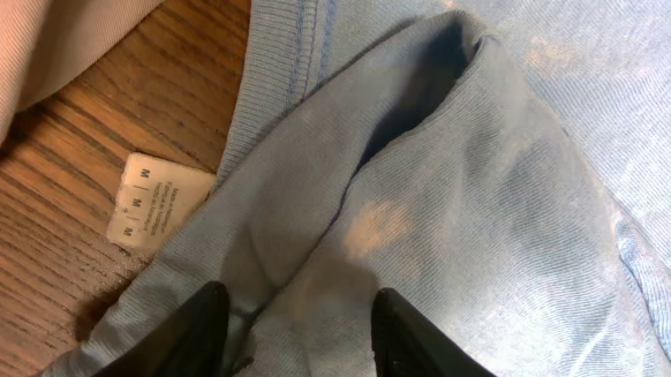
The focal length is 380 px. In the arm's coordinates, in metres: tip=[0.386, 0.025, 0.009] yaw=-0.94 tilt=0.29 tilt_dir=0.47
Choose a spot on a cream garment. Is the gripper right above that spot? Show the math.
Cream garment: at (31, 19)
Where the gripper would land: (299, 300)
Error right in the picture ~ -0.052 m
Error up in the picture ~ 0.066 m
Picture right, in the arm's axes = (cos(yaw), sin(yaw)) = (cos(-0.94), sin(-0.94)) = (0.590, -0.808)
Picture up, in the arm's axes = (-sin(yaw), cos(yaw)) = (0.808, 0.590)
Move = error right * picture right + error up * picture up = -0.052 * (0.590, -0.808) + 0.066 * (0.808, 0.590) = (0.023, 0.081) m
Goal = tip + move = (0.386, 0.025) + (0.023, 0.081) = (0.409, 0.106) m
Distance to move = sqrt(0.023**2 + 0.081**2) = 0.084 m
Lined up (within 0.02 m)? 0.084 >= 0.02, so no
